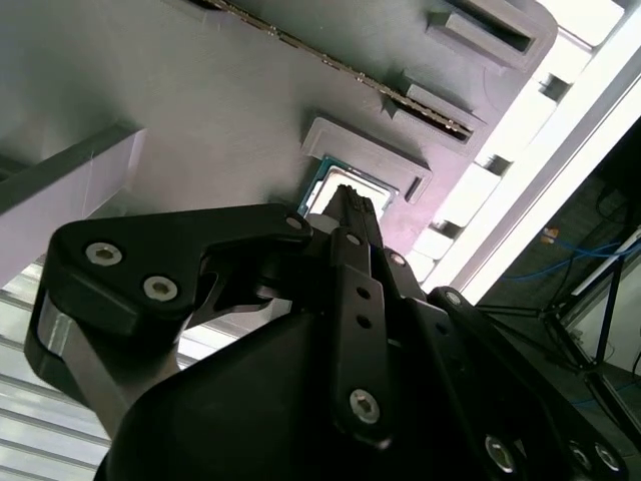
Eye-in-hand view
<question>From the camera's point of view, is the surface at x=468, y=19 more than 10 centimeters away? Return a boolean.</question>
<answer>True</answer>
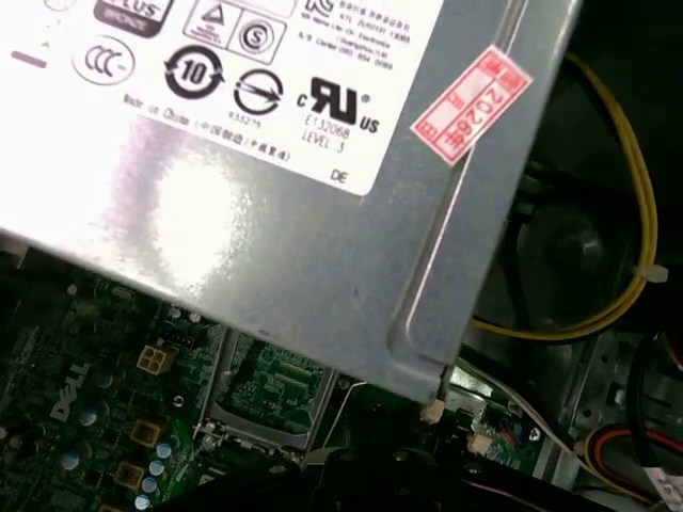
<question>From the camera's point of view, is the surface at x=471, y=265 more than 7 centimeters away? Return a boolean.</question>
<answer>False</answer>
